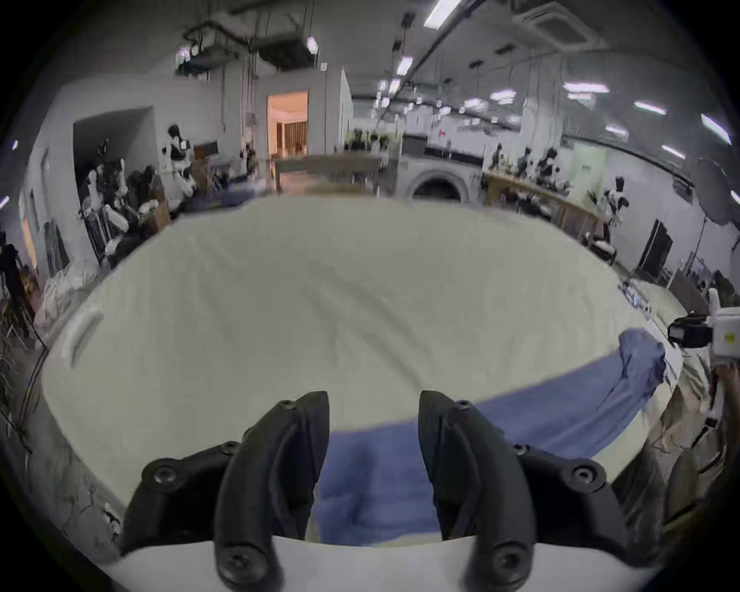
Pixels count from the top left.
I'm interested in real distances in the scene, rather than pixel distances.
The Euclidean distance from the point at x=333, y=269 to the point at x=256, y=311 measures 16 cm.
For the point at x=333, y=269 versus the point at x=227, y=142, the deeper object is the point at x=227, y=142.
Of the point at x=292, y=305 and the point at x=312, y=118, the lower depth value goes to the point at x=292, y=305.
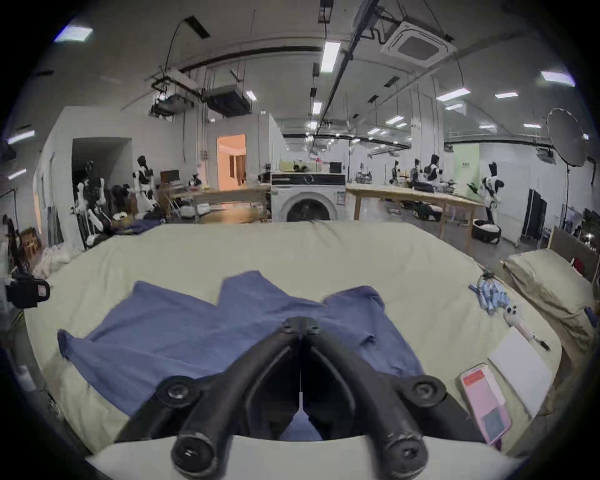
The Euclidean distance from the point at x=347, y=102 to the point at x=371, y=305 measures 991 cm.
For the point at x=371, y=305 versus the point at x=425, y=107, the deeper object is the point at x=425, y=107.
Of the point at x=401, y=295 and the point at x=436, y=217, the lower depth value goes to the point at x=401, y=295.
